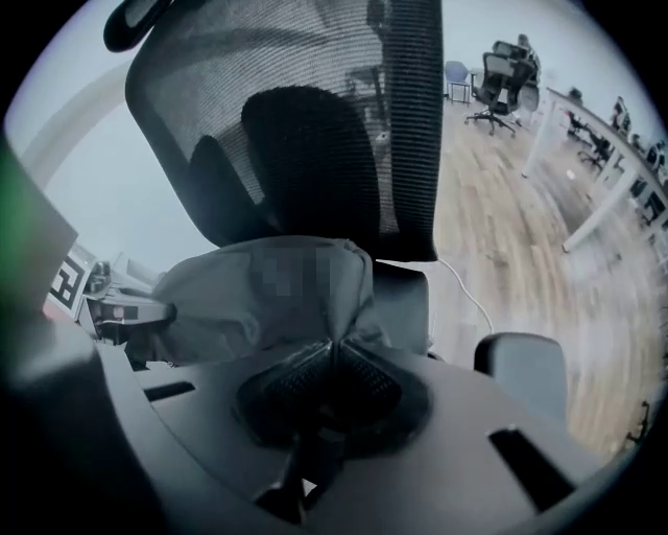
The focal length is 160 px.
(1) Camera distance of pixel (x=445, y=241) in cm?
Solution: Around 72.5 cm
(2) Depth reading at pixel (x=444, y=287) in cm?
Solution: Around 63.8 cm
(3) What's the range from the camera to pixel (x=454, y=218) in cm?
Solution: Around 76.2 cm
(4) What's the as-the-crow-flies distance from pixel (x=446, y=319) to pixel (x=445, y=241) in cm?
Solution: Around 39.5 cm
(5) What distance separates pixel (x=450, y=271) from the camera in cm?
Solution: Around 65.9 cm
